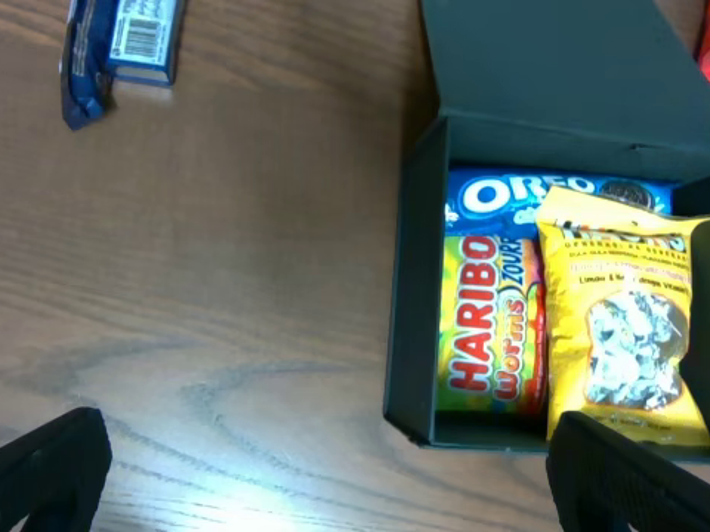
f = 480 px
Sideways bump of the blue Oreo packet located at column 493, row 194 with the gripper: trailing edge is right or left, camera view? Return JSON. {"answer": "left"}
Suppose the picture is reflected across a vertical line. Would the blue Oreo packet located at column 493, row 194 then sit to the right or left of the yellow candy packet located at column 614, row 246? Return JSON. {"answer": "right"}
